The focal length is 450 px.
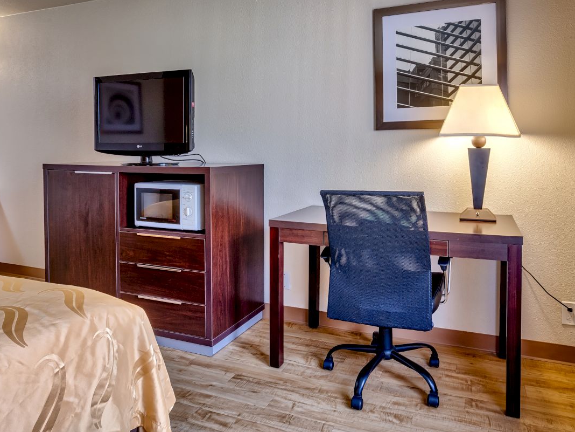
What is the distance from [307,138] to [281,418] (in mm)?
1639

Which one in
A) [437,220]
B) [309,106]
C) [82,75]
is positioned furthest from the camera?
[82,75]

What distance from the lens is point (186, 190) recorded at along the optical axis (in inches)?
97.8

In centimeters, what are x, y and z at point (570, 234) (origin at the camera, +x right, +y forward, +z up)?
(147, 234, -10)

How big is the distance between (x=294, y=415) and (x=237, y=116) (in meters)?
1.92

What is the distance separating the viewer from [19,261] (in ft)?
13.2

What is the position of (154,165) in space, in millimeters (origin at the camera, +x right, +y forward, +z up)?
(-783, 2675, 299)

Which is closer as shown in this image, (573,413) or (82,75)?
(573,413)

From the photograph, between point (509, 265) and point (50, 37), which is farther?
point (50, 37)

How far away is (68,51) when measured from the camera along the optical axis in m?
3.63

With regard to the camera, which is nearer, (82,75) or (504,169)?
(504,169)

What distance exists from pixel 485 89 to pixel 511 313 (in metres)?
1.05

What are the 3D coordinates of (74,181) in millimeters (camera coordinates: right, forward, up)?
(-1326, 2828, 215)

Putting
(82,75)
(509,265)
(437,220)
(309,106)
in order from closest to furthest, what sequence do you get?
(509,265), (437,220), (309,106), (82,75)

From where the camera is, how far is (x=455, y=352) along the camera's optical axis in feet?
8.32

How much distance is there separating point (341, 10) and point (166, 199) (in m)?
1.53

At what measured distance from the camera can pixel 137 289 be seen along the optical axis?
2696mm

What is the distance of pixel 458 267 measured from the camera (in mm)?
2594

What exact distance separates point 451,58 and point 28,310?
2301mm

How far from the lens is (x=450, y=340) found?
263cm

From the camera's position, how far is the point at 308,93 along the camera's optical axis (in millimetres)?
2826

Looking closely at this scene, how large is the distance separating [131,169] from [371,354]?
5.58 ft

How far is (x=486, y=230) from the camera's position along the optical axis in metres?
1.93
